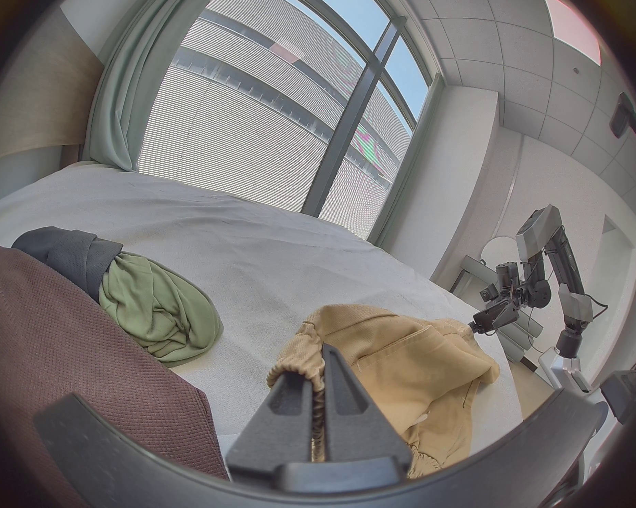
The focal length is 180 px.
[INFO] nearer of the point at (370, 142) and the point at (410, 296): The point at (410, 296).
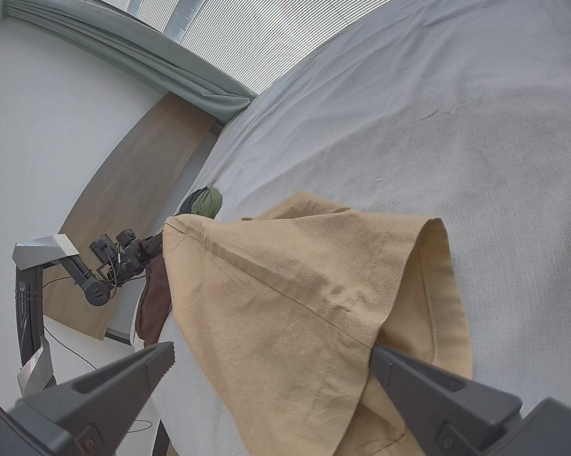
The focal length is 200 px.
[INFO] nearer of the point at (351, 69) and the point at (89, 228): The point at (351, 69).
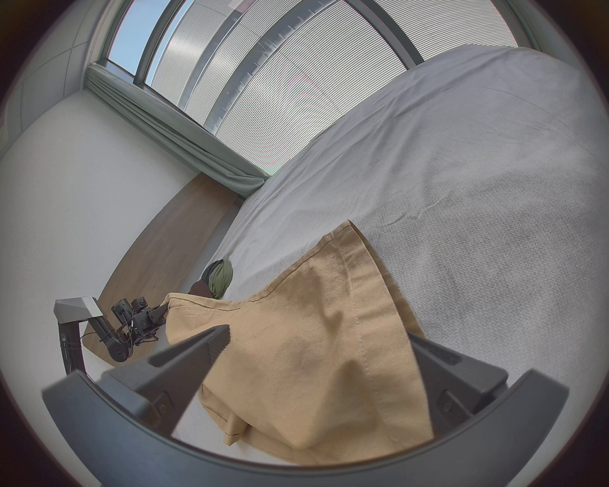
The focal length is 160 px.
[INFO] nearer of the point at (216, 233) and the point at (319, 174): The point at (319, 174).
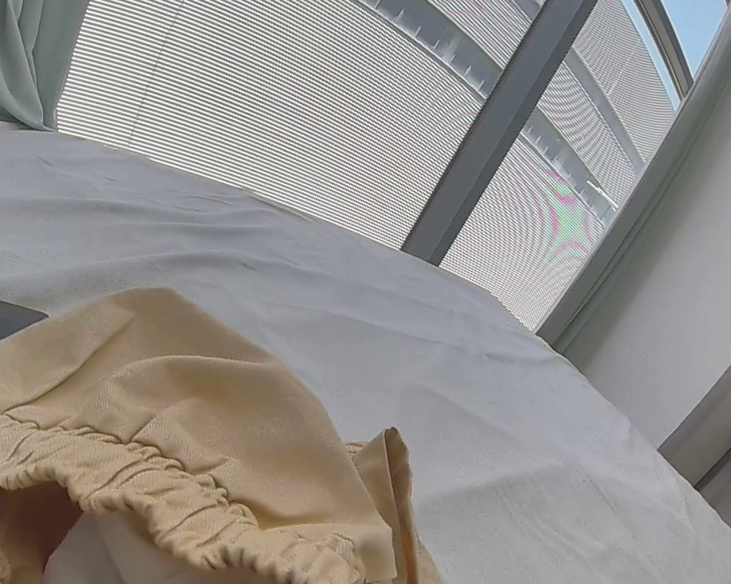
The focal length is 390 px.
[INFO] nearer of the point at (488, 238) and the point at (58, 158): The point at (58, 158).
